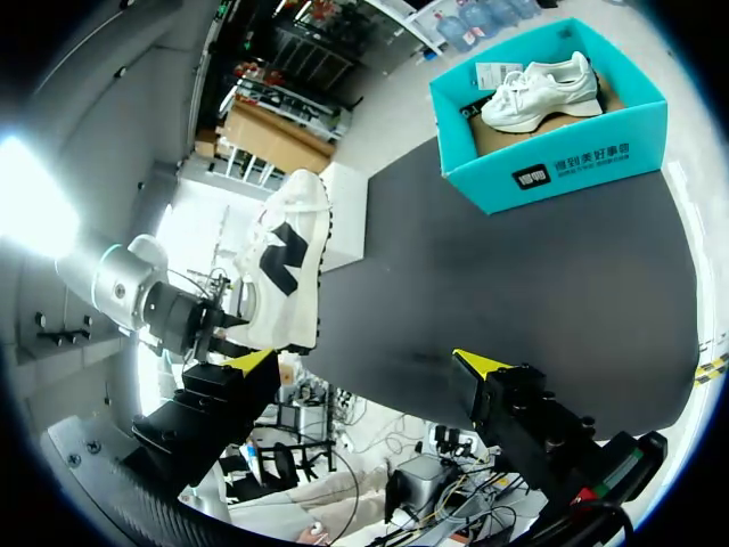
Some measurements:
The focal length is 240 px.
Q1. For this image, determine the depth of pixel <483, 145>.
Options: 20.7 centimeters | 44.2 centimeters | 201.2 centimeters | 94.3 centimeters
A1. 44.2 centimeters

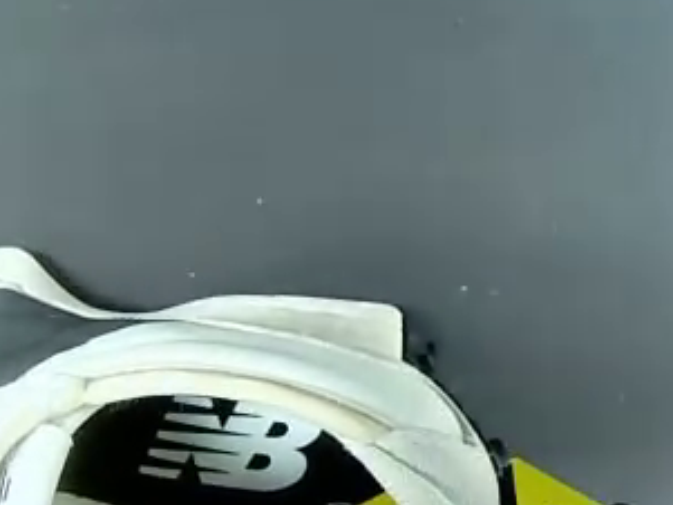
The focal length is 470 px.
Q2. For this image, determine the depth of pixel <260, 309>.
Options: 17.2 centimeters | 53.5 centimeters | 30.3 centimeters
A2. 17.2 centimeters

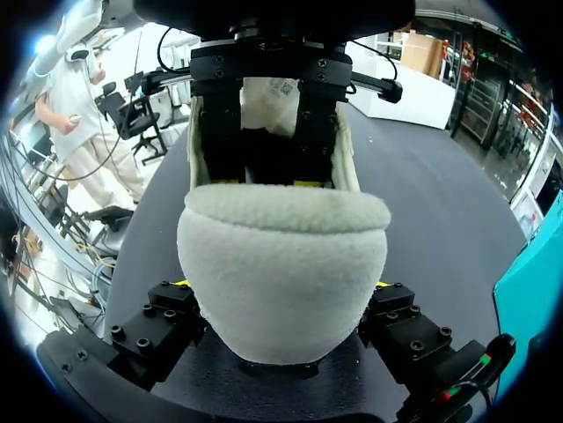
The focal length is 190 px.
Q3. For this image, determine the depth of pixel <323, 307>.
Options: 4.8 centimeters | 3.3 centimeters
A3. 4.8 centimeters

